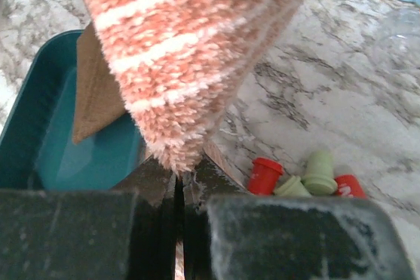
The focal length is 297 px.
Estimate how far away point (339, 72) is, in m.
0.409
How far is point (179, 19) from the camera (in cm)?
7.5
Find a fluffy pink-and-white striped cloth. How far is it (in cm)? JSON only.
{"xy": [199, 33], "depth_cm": 7.6}
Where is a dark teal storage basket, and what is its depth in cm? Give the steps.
Pixel: (26, 146)
Endpoints: (15, 101), (140, 154)
Size in the image = sqrt((140 - 15)^2 + (154 - 101)^2) = 136 px
Real size: about 16.6 cm
Distance from the camera = focal length * real size / size in the image = 297 * 16.6 / 136 = 36.3 cm
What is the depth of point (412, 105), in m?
0.375
